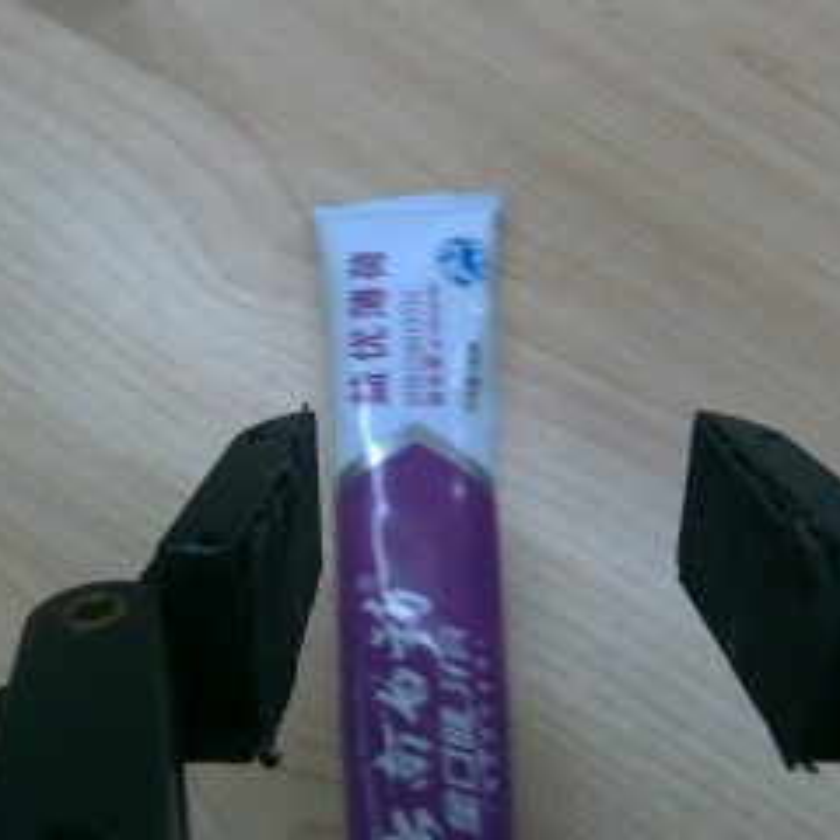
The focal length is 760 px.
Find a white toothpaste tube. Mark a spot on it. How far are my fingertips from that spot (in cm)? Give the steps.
Where the fingertips would meet: pixel (499, 464), depth ≈ 11.2 cm
White toothpaste tube: pixel (407, 246), depth ≈ 17.7 cm
Forward = object depth - fingertip depth = 17.7 - 11.2 = 6.5 cm
Right of the fingertips ≈ -1.6 cm
Down from the fingertips ≈ -4.7 cm
Straight-line distance = √(forward² + right² + down²) = √(6.5² + (-1.6)² + (-4.7)²) = 8.2 cm
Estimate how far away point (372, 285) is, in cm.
17.3
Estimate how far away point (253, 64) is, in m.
0.203
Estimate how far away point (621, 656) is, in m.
0.169
